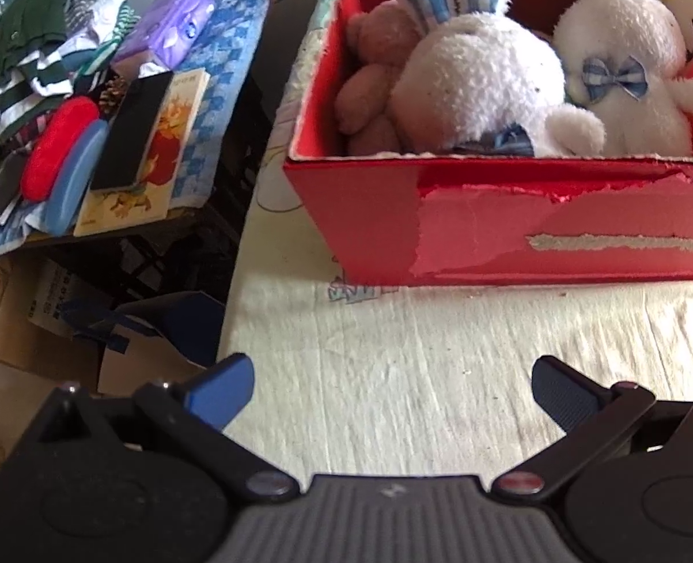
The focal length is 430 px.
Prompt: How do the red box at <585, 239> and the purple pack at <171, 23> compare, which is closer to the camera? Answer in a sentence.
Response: That's the red box.

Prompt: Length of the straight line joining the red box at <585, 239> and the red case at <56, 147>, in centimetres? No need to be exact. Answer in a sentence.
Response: That's roughly 58 cm.

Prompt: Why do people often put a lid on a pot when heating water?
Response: A lid traps heat, so the water boils sooner and uses less energy.

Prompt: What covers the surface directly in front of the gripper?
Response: A pale, cream-coloured cloth with some creases covers it.

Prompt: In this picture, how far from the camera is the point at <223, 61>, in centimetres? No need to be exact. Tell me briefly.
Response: 48 cm or so.

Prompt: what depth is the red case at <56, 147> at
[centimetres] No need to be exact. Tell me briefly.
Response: Around 44 cm.

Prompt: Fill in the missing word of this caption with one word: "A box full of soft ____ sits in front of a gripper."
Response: Toys

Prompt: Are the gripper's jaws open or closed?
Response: Wide open

